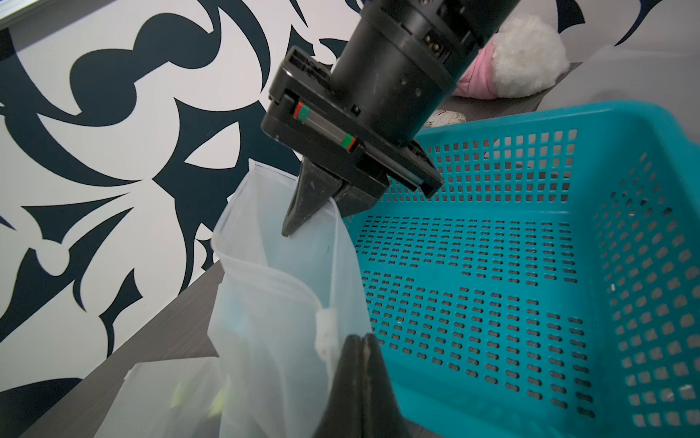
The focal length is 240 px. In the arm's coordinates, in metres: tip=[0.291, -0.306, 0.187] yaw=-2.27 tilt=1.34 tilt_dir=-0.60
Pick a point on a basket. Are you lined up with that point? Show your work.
Basket: pixel (510, 288)
Where the gripper would land if it went straight down: (404, 398)
Gap right in the image ~ 0.098 m
Gap up in the image ~ 0.099 m
Image right, in the arm's axes = (cos(yaw), sin(yaw)) = (cos(-2.27), sin(-2.27)) = (-0.644, -0.765)
Image up, in the arm's axes = (-sin(yaw), cos(yaw)) = (0.765, -0.644)
Move = gap right * image right + gap up * image up = 0.098 * (-0.644, -0.765) + 0.099 * (0.765, -0.644) = (0.013, -0.139) m
New position = tip + move = (0.291, -0.306) + (0.013, -0.139) = (0.304, -0.445) m
Distance to move = sqrt(0.013**2 + (-0.139)**2) = 0.140 m
Lined up (within 0.02 m)? 0.140 >= 0.02, so no
